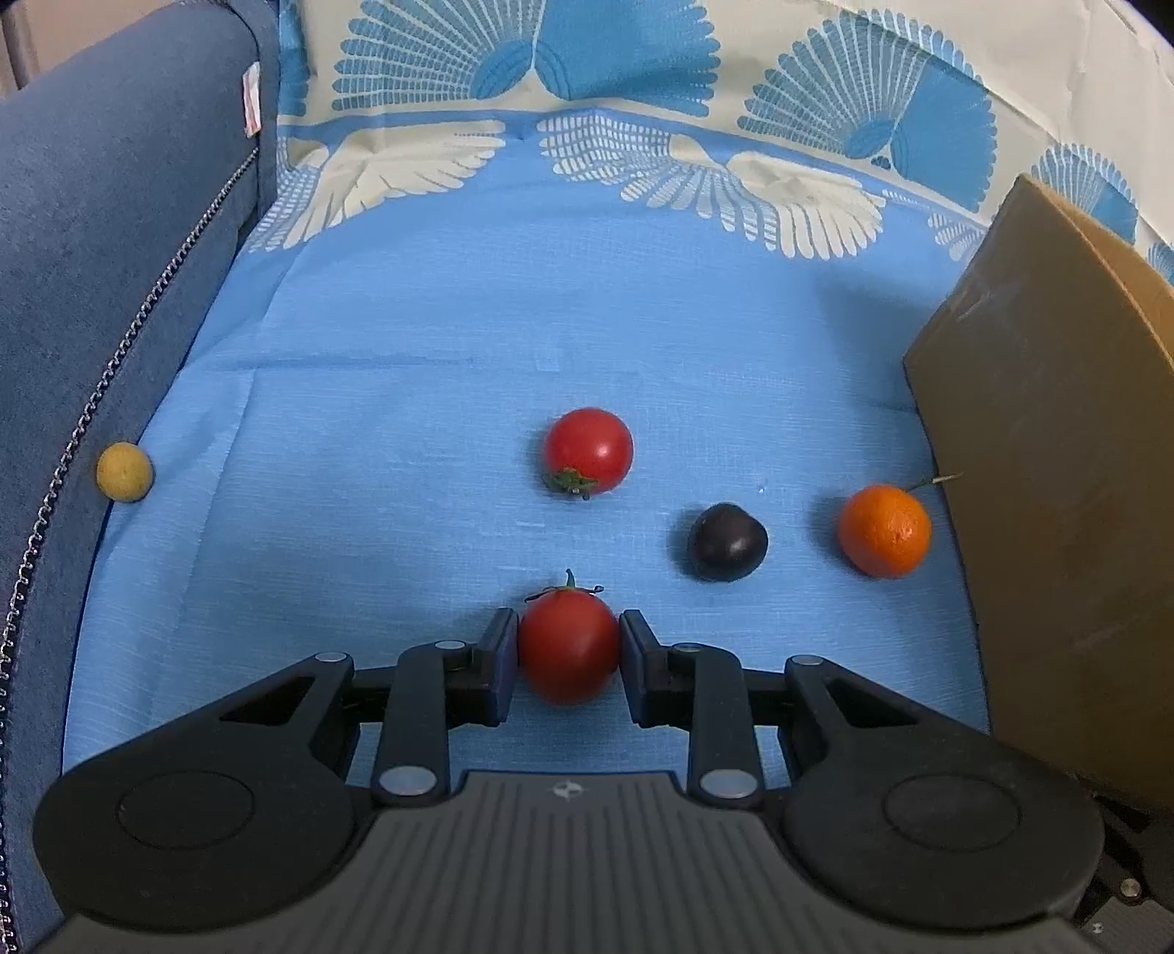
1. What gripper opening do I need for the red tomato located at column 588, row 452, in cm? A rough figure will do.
3 cm wide.
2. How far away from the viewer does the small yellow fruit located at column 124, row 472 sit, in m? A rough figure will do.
Somewhere near 0.18 m.
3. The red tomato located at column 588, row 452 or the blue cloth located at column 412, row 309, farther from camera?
That would be the blue cloth.
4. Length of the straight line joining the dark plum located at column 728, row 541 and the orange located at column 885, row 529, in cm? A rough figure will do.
My estimate is 7 cm.
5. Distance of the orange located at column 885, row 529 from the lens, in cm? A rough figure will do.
Roughly 18 cm.
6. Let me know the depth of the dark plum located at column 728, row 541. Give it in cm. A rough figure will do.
The dark plum located at column 728, row 541 sits about 18 cm away.
